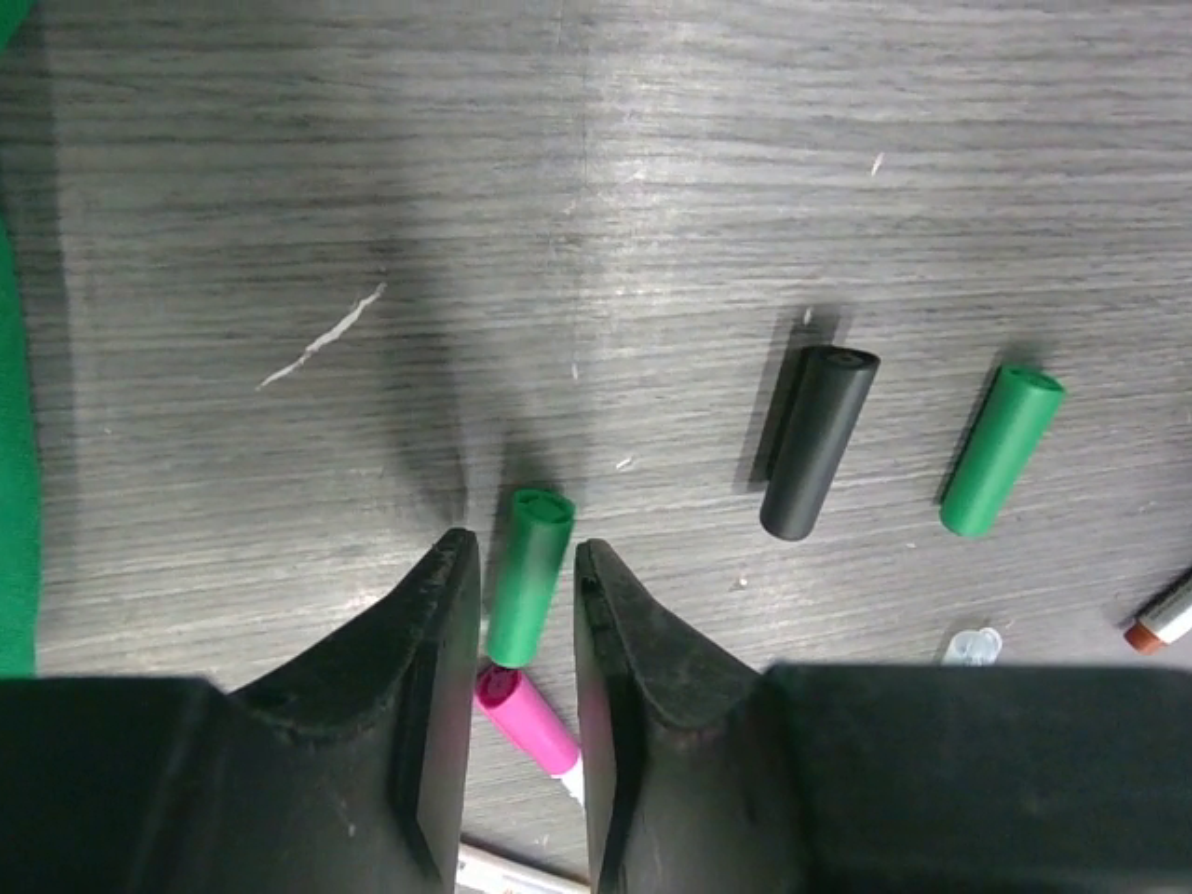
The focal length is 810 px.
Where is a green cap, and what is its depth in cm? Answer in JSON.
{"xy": [539, 513], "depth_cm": 14.6}
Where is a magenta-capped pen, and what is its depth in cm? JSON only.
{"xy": [511, 703], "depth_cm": 17.5}
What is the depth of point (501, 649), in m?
0.16
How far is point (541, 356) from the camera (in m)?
0.13
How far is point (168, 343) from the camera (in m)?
0.12
